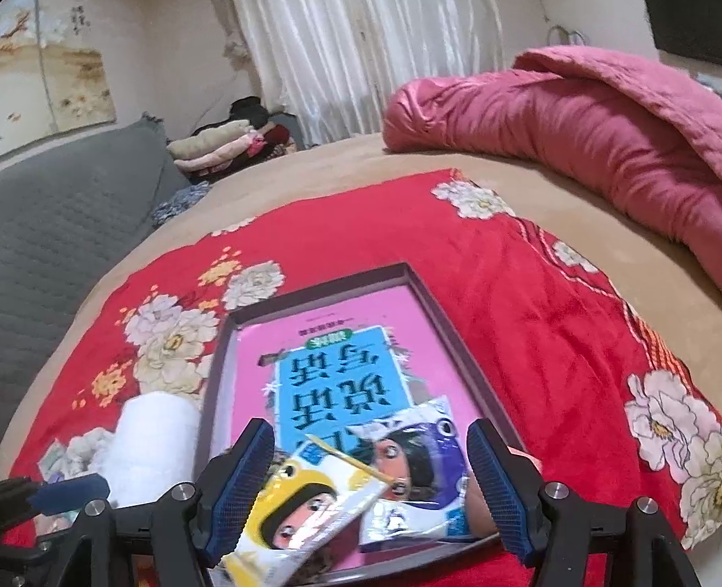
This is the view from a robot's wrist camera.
**Question:** Of pixel x=455, y=393 and the white roll, which lies nearer to the camera?
**Answer:** white roll

**Question:** What's the camera's distance to pixel x=496, y=383 in centimetres?
**Answer:** 24

**Question:** Where in the image do you see the purple cartoon packet, and how far from the camera (in centimetres)?
**Answer:** x=417, y=484, 17 centimeters

**Question:** Does this frame include the rumpled pink quilt?
**Answer:** Yes

**Question:** Which one is closer to the lens, pixel x=503, y=379 or pixel x=164, y=227, in this image?
**Answer:** pixel x=503, y=379

